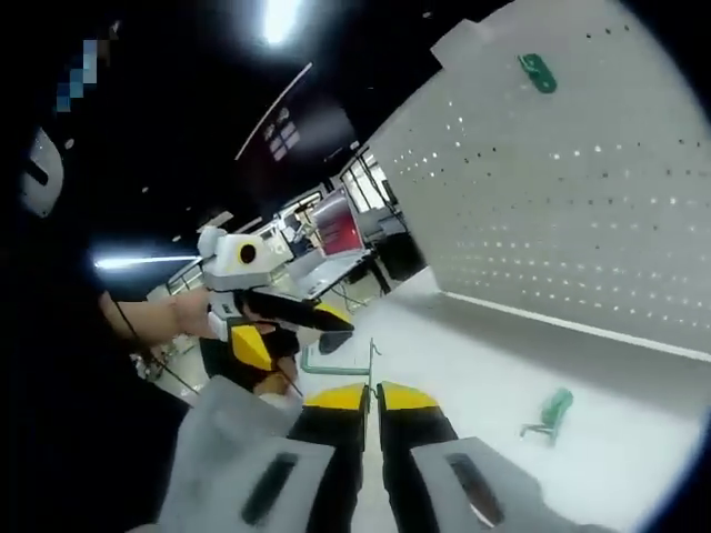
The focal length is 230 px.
Q: Please compare the spot at pixel (503, 310) and the spot at pixel (554, 164) and say which is nearer to the camera.
A: The spot at pixel (554, 164)
Q: From this vantage point, how far off is the plate at (556, 201) (centimetres)?
A: 18.9 cm
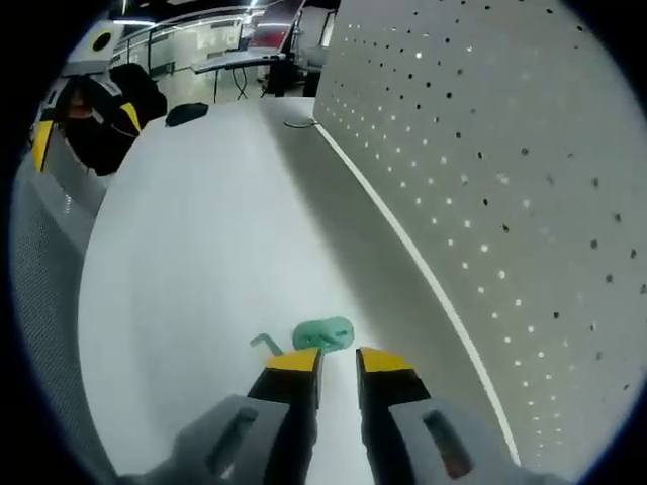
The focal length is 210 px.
Q: Please compare the spot at pixel (334, 100) and the hook at (270, 342) and say which is nearer to the camera.
A: The hook at (270, 342)
Q: From this vantage point, how far off is the table at (202, 221) (centimetres)?
A: 18.3 cm
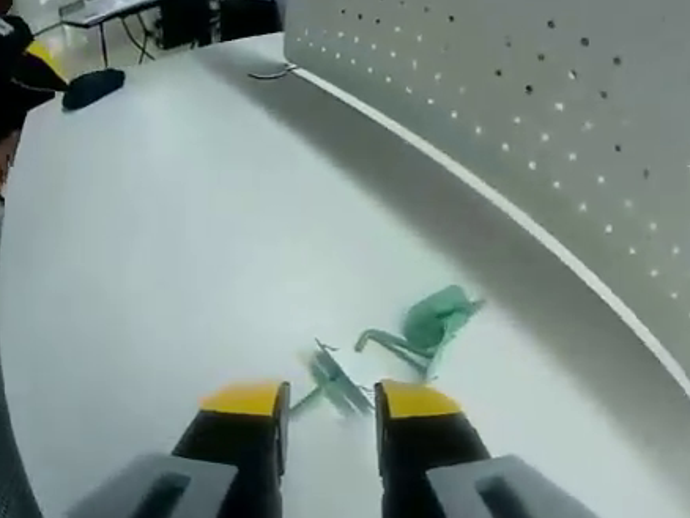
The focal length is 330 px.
Q: From this vantage point, how far off is the small green plastic hooks at (416, 326) (centimetres)?
A: 17.9 cm
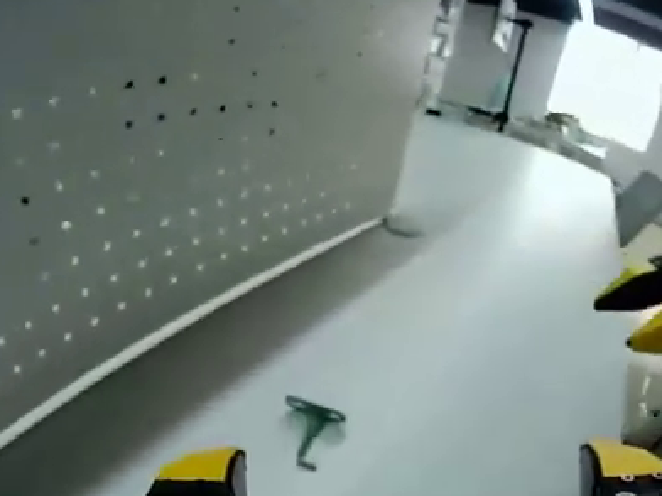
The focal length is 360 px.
Q: From this vantage point, how far off is the white table at (490, 309) (centimetres)?
A: 35.7 cm
